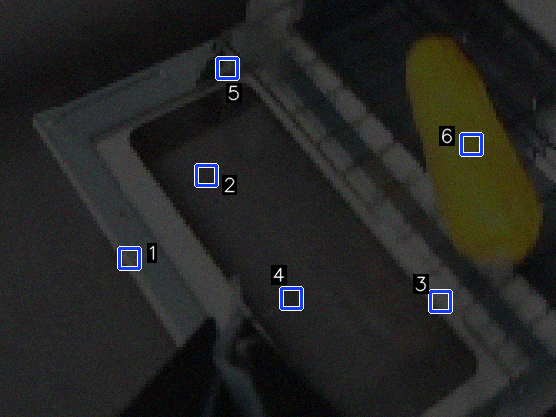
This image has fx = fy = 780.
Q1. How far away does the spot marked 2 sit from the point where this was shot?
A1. 493 millimetres

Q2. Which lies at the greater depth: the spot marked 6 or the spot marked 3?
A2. the spot marked 3

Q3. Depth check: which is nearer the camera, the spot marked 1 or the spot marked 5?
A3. the spot marked 1

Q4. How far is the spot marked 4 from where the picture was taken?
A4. 462 millimetres

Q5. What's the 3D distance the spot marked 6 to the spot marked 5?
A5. 202 millimetres

